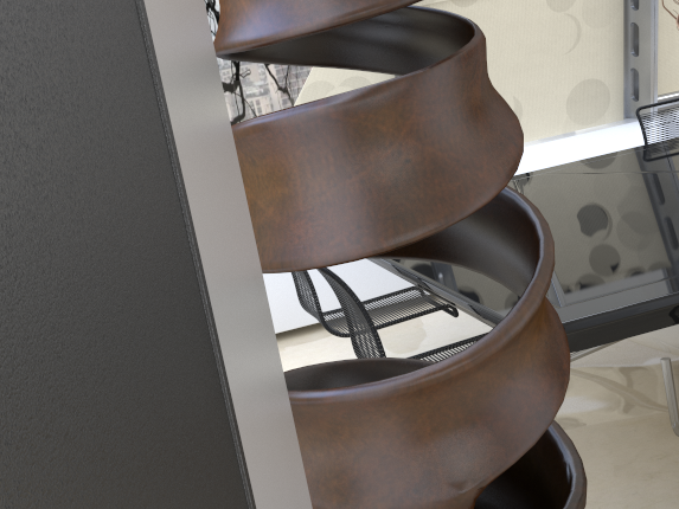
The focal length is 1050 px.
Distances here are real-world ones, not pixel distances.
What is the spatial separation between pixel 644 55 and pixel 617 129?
1.58ft

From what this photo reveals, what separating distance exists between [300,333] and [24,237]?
19.0 feet

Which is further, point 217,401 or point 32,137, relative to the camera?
point 217,401

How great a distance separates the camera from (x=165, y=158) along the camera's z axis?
20.7 inches

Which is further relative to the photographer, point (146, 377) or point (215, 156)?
point (215, 156)

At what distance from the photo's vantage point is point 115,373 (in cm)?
37

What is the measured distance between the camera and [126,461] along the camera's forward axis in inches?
14.2

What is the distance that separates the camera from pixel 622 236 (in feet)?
11.5

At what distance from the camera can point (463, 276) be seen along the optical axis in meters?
3.39

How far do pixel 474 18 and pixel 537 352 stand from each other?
4995 mm

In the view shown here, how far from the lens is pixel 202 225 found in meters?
0.72

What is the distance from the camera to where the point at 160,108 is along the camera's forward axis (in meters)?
0.53

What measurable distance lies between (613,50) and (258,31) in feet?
18.4

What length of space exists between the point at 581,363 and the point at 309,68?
251 centimetres

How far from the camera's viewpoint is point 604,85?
6.71 m

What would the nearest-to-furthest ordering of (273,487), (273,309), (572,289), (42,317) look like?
1. (42,317)
2. (273,487)
3. (572,289)
4. (273,309)

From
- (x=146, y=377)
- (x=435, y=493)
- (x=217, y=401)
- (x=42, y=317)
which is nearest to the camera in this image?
(x=42, y=317)

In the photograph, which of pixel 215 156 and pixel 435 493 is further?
pixel 435 493

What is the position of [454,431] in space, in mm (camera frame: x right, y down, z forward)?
(158, 244, 1463)

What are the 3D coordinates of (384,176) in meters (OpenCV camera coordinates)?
(0.06, -0.10, 1.40)

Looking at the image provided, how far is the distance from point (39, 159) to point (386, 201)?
3.55ft

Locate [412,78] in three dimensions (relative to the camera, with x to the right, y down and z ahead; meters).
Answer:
(0.10, -0.23, 1.39)

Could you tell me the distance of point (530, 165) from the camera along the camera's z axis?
6255mm
